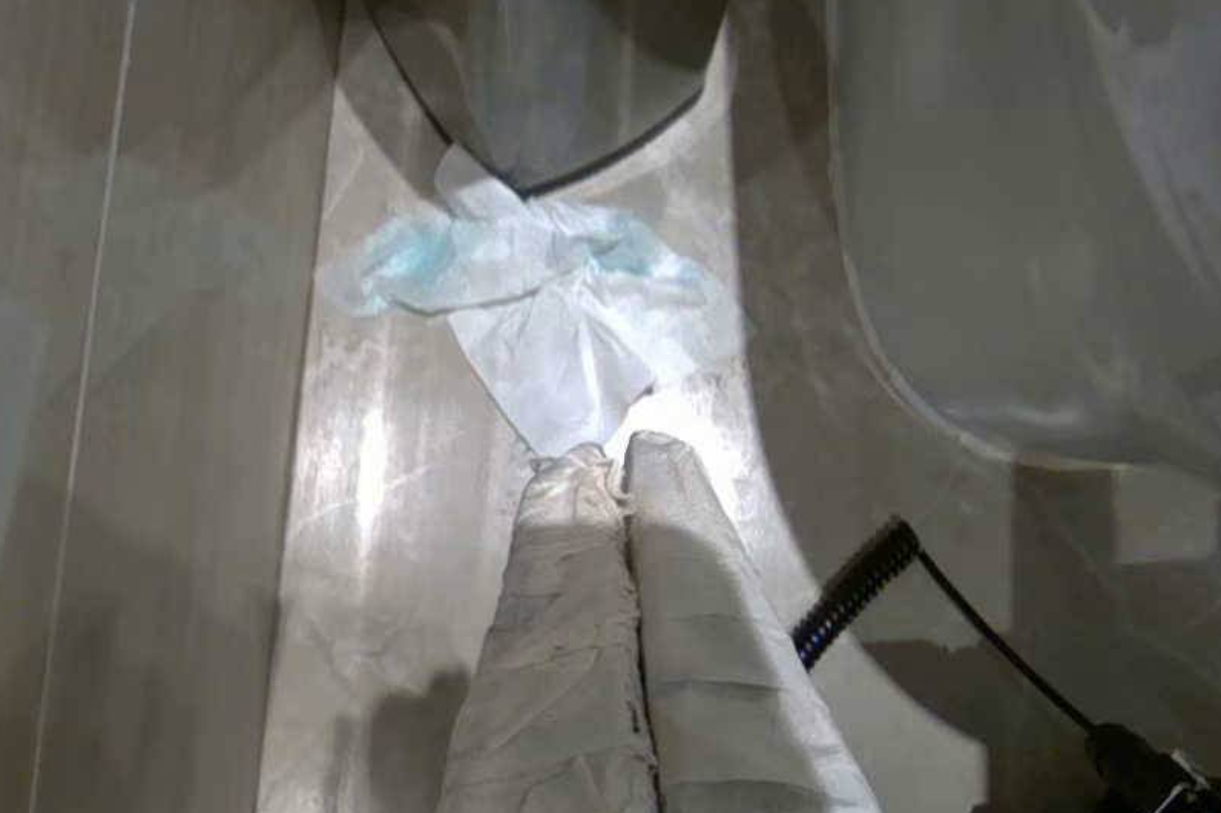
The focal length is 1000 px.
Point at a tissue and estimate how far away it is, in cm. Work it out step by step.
Location: (591, 316)
Opposite edges: (480, 377), (608, 207)
Size in the image = √((608 - 480)² + (377 - 207)²) = 213 px
Real size ≈ 14.0 cm
Distance from the camera = focal length × real size / size in the image = 1000 × 14.0 / 213 = 65.7 cm
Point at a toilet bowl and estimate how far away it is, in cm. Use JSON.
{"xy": [1171, 151], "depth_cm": 27.4}
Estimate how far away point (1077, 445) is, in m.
0.568
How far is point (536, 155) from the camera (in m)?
0.604
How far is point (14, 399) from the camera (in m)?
0.165
